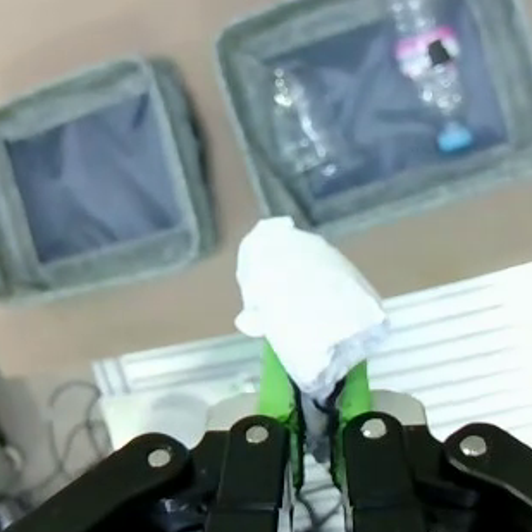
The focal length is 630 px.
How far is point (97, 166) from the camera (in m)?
0.709
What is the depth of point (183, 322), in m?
0.718
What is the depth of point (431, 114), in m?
0.618
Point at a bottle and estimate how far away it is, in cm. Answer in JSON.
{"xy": [422, 47], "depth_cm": 56.5}
